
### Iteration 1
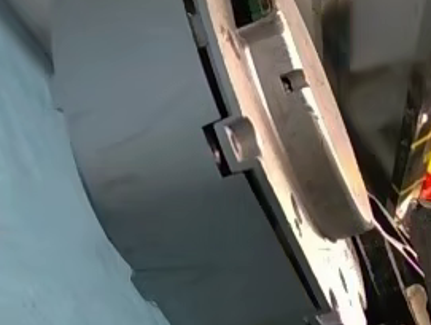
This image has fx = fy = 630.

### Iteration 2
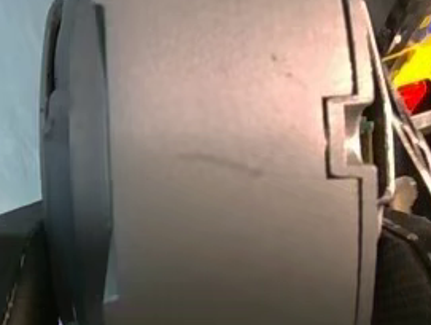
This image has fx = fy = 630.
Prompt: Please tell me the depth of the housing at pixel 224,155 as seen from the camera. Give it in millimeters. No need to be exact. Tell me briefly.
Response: Depth: 75 millimeters.

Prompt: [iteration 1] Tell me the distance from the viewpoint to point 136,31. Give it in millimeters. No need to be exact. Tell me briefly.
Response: Looks like 98 millimeters.

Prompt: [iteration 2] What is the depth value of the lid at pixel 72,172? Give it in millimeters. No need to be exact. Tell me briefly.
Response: Roughly 80 millimeters.

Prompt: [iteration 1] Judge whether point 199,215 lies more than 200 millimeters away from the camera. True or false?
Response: false

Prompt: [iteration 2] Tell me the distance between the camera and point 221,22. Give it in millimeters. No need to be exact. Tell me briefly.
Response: Roughly 80 millimeters.

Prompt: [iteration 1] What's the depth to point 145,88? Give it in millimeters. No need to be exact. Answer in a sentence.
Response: The camera is 93 millimeters from point 145,88.

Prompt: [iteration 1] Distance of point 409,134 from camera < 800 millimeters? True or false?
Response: false

